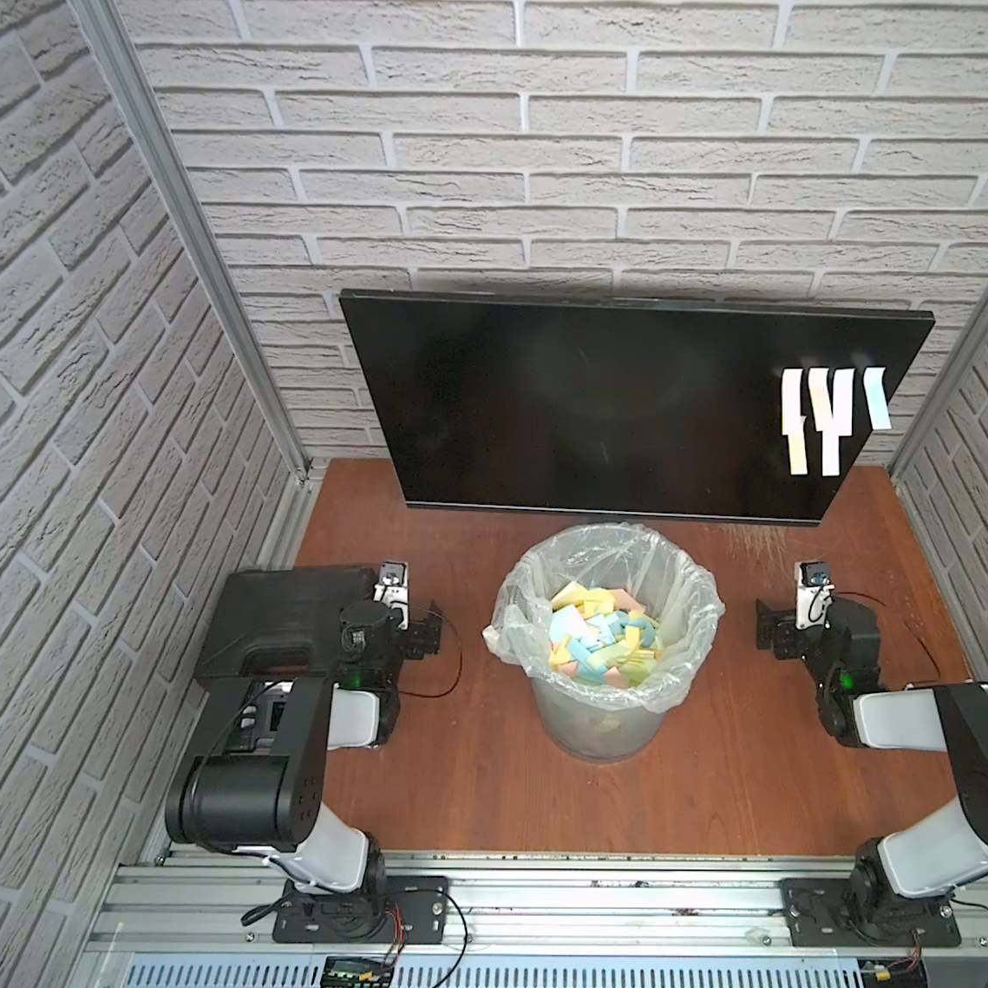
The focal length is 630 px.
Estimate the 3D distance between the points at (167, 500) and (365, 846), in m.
0.538
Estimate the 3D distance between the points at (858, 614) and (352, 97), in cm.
88.9
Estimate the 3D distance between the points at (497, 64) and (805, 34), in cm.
36.1
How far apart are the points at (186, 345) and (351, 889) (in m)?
0.751
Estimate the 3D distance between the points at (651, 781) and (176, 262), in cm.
97.8
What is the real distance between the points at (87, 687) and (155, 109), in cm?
70.7
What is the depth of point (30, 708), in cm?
64.3
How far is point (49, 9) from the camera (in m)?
0.648
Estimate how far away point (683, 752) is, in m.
0.886
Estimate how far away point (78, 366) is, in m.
0.696
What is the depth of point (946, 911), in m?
0.752
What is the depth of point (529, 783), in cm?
85.7
